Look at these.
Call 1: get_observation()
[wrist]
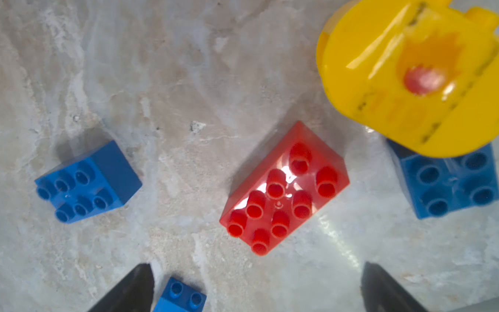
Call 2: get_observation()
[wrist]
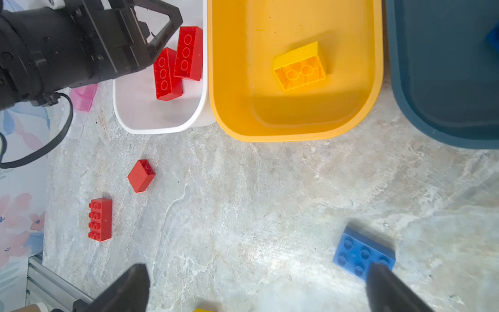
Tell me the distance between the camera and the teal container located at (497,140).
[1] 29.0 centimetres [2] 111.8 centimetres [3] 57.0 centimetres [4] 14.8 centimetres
[4] 14.8 centimetres
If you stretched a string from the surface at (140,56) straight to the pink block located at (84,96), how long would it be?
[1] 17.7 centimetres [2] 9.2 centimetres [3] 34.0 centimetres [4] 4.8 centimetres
[3] 34.0 centimetres
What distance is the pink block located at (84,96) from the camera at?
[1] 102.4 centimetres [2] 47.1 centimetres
[2] 47.1 centimetres
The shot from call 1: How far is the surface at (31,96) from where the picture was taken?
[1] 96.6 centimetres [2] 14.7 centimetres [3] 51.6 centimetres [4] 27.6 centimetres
[2] 14.7 centimetres
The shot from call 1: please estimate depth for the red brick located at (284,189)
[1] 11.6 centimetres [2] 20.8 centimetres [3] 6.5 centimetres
[1] 11.6 centimetres
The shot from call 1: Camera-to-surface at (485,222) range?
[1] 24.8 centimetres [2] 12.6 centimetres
[2] 12.6 centimetres
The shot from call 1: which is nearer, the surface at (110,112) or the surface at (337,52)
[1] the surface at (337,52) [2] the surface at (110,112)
[1] the surface at (337,52)
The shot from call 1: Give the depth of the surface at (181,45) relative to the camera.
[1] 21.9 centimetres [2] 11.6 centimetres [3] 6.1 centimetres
[2] 11.6 centimetres
